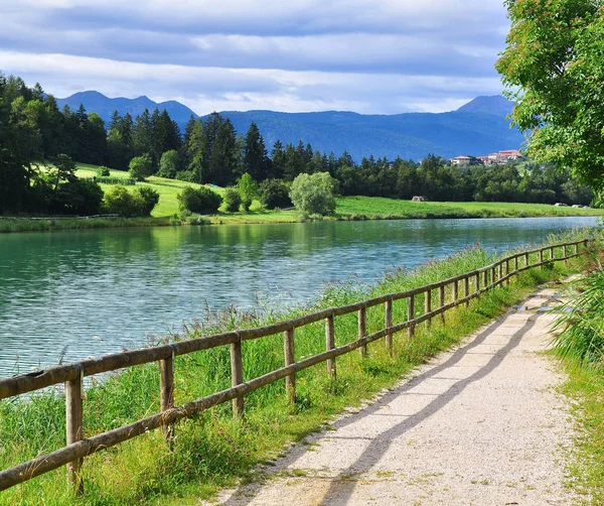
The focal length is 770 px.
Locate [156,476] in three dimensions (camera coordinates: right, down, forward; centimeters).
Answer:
(-130, 199, 689)

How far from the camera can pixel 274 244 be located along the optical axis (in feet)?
252

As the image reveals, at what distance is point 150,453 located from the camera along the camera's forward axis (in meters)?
7.09

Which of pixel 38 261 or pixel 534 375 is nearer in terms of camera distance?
pixel 534 375

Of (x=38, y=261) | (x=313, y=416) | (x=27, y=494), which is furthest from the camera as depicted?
(x=38, y=261)

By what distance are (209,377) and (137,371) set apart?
1.52m

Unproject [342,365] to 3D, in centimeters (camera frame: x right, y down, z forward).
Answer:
(67, 183, 1260)

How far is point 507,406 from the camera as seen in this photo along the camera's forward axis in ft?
33.6

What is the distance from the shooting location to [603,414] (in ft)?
30.2

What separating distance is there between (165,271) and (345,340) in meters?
34.1

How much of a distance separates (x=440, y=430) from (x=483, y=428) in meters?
0.54

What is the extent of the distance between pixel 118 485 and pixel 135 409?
490 centimetres

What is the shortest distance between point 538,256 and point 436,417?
25.3 m

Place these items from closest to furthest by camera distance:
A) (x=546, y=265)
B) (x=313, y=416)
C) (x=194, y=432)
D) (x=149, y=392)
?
(x=194, y=432), (x=313, y=416), (x=149, y=392), (x=546, y=265)

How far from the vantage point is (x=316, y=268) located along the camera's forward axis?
160ft

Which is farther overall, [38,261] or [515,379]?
[38,261]

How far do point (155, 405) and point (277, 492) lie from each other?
452 cm

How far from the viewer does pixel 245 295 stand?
35.1 metres

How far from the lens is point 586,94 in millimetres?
19500

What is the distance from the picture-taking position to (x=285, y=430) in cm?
887

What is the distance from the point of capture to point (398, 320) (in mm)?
18641

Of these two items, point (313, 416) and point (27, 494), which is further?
point (313, 416)

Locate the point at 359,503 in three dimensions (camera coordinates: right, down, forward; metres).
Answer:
(0.49, 2.10, 6.48)
